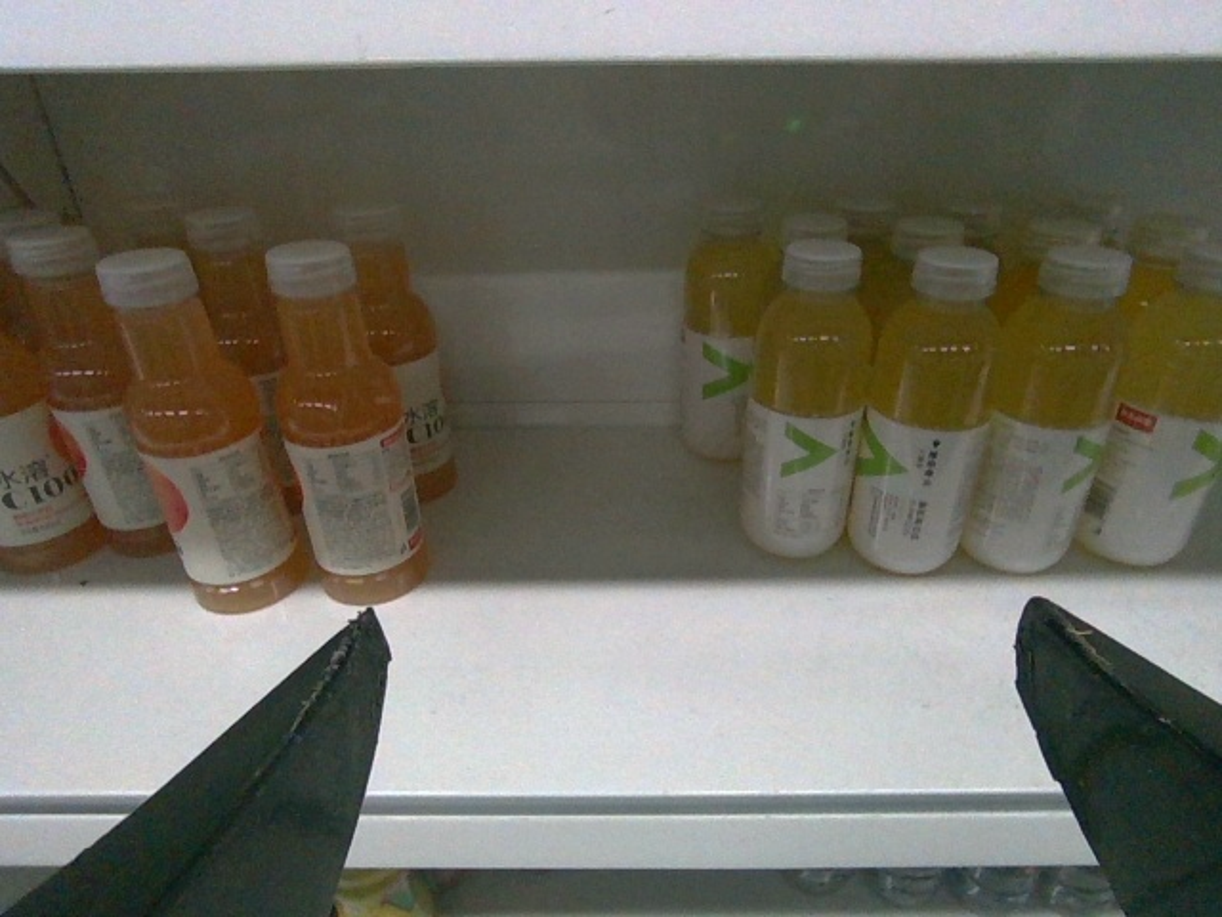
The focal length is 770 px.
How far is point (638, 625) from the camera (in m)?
0.417
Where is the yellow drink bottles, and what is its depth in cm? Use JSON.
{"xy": [917, 402], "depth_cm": 39.8}
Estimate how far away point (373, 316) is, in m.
0.465
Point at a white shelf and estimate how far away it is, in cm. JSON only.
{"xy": [631, 690], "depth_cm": 37.5}
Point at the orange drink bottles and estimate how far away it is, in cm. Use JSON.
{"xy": [251, 423], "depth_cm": 39.6}
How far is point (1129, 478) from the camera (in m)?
0.427
